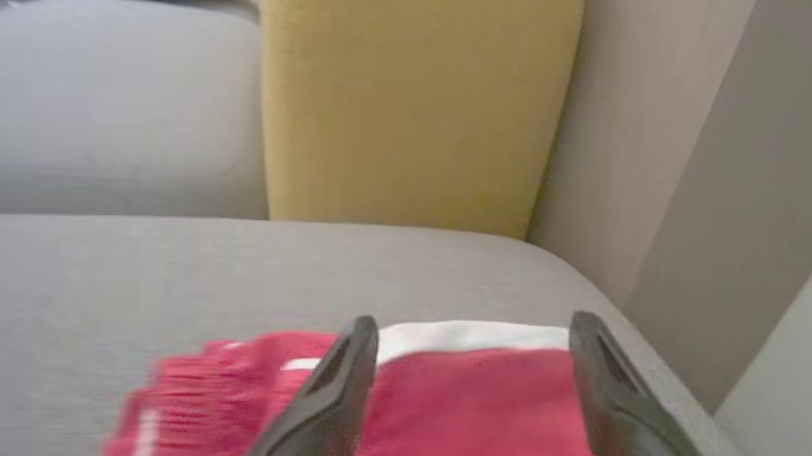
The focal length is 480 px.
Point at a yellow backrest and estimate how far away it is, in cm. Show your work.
Pixel: (418, 61)
Edge pixels: (261, 72), (573, 72)
Size in the image = 573 − 261 = 312 px
Actual size ≈ 31.4 cm
Distance = focal length × actual size ÷ size in the image = 480 × 31.4 ÷ 312 = 48.3 cm
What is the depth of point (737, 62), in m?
0.352
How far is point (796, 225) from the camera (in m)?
0.480
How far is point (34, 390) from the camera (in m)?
0.206
